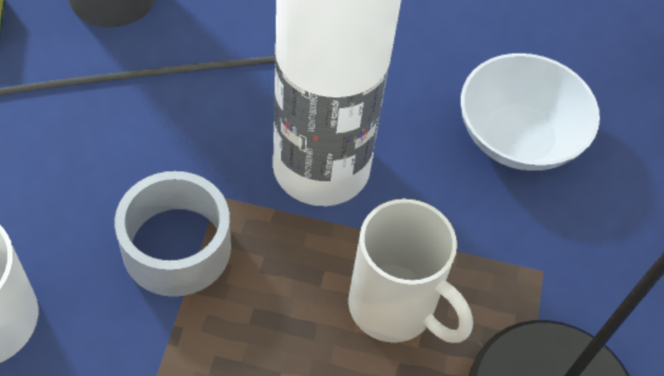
Guess how far the spot at (281,332) is from the lens.
A. 53 cm
B. 109 cm
C. 76 cm
=> C
Where along the depth axis is the spot at (530,37), counting from the camera?
A. 266 cm
B. 446 cm
C. 95 cm
D. 159 cm
=> C
Along the viewing direction, how far away is the spot at (449,291)?
A. 69 cm
B. 97 cm
=> A
